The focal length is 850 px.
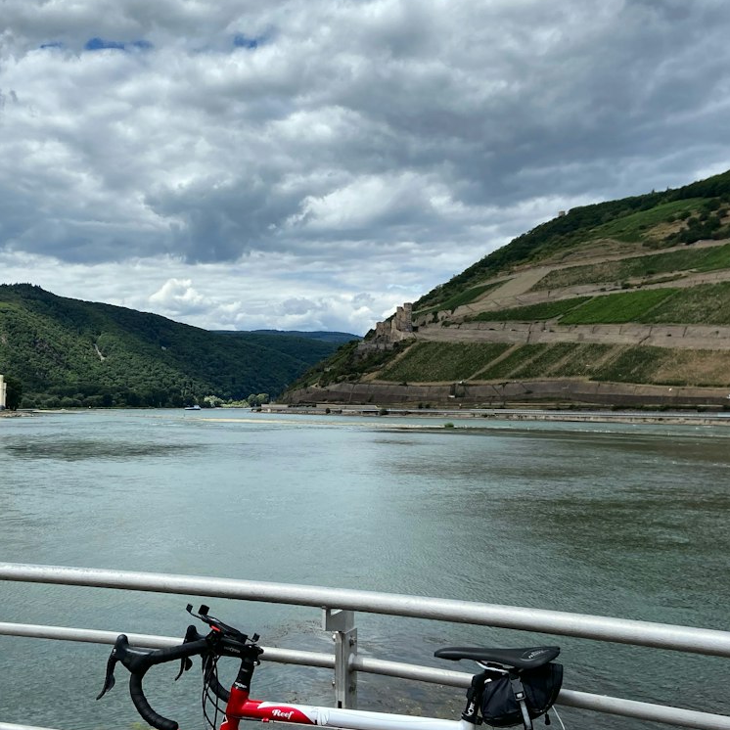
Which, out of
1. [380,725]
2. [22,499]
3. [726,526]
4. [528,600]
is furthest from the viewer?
[22,499]

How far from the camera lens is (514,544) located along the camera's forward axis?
20.6 meters

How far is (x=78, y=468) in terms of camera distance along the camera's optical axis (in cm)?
4302

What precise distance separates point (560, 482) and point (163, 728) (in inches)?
1315

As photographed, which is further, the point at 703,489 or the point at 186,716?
the point at 703,489

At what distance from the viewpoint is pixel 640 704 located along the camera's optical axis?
2.44 meters

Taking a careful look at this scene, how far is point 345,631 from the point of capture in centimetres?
282

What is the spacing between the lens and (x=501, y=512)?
26267mm

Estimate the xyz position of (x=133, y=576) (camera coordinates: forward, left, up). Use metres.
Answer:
(2.97, 0.81, -0.74)

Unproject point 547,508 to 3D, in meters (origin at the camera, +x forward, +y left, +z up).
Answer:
(27.00, -5.75, -4.52)

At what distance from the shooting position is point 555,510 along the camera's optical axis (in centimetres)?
2644

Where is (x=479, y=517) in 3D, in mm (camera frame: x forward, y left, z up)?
(25281, -3393, -4503)

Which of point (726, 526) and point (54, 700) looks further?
point (726, 526)

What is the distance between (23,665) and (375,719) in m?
10.1

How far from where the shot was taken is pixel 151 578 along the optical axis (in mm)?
2963

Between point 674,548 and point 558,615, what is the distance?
19.0 metres

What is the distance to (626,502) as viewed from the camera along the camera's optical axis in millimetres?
28535

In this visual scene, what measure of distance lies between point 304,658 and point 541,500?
27206 mm

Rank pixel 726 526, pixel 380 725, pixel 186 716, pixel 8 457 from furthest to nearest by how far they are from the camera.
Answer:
1. pixel 8 457
2. pixel 726 526
3. pixel 186 716
4. pixel 380 725

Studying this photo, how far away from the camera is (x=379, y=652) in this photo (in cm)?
1150

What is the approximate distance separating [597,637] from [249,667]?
3.31 feet

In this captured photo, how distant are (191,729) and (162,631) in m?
4.29

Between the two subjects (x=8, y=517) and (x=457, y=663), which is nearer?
(x=457, y=663)
